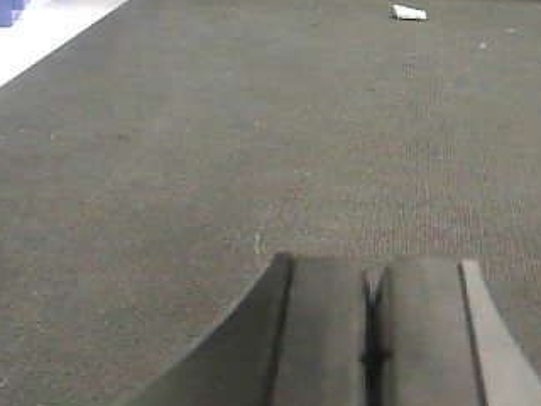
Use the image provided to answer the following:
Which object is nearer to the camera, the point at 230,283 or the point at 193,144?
the point at 230,283

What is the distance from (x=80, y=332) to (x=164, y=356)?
0.127ft

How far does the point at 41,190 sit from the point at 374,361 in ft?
1.331

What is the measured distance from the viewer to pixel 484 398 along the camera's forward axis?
3.37 inches

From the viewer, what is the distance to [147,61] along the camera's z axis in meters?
0.687

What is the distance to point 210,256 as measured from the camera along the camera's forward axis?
1.349 ft

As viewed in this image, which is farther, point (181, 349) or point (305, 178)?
point (305, 178)

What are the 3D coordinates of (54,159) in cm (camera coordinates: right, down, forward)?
(-12.6, -2.6, 51.0)

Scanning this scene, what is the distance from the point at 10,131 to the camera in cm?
54.8

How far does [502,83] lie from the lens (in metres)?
0.656

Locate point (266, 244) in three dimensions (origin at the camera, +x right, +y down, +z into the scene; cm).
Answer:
(-0.2, 2.0, 42.0)

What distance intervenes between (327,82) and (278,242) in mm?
258

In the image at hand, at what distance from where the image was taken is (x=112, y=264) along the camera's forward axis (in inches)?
15.84

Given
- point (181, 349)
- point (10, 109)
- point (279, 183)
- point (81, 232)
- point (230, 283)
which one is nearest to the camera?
point (181, 349)

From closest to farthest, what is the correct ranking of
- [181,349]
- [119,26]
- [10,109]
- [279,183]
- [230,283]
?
[181,349] < [230,283] < [279,183] < [10,109] < [119,26]

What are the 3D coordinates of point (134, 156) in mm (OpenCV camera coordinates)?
(-81, -29, 516)

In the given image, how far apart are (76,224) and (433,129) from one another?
9.85 inches

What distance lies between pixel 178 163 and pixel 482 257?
19.2cm

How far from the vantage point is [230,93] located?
2.037ft

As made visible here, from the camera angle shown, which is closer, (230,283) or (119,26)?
(230,283)

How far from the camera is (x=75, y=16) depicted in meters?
0.956

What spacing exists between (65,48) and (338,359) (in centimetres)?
67.0

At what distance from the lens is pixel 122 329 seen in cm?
35.8
